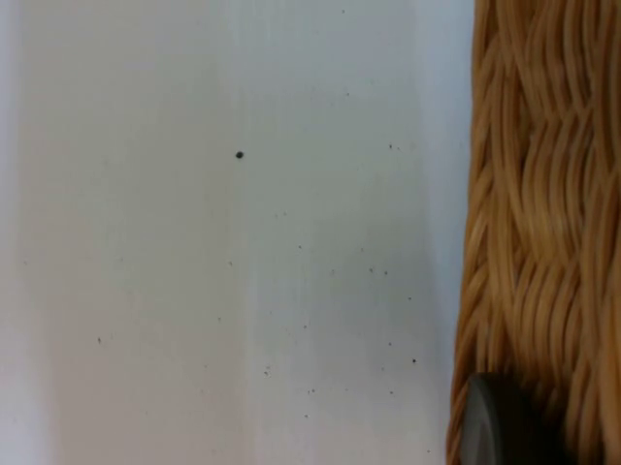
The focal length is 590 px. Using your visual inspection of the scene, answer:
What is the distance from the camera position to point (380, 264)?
224mm

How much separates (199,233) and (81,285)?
3.9 centimetres

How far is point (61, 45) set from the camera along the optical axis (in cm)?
17.4

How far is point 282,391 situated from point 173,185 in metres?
0.079

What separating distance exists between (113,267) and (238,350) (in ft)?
0.159

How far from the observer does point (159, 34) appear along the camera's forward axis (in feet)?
0.617

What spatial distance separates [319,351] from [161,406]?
57 millimetres

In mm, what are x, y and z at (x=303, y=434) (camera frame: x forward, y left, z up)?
(208, 4, -67)

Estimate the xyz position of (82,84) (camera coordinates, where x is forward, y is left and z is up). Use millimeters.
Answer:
(177, 68, 47)

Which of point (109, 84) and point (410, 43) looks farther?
point (410, 43)

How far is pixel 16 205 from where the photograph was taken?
6.59 inches

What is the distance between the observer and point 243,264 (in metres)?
0.199

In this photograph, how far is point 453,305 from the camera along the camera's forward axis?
9.31 inches

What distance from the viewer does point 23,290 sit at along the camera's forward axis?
0.550 ft

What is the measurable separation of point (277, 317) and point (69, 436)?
7.2 cm

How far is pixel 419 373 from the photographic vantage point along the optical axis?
23.0 cm

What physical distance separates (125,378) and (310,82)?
0.386 ft

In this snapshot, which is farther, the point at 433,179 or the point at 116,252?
the point at 433,179

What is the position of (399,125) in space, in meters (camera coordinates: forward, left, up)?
(0.230, -0.033, 0.045)

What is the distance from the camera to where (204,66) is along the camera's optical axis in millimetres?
195
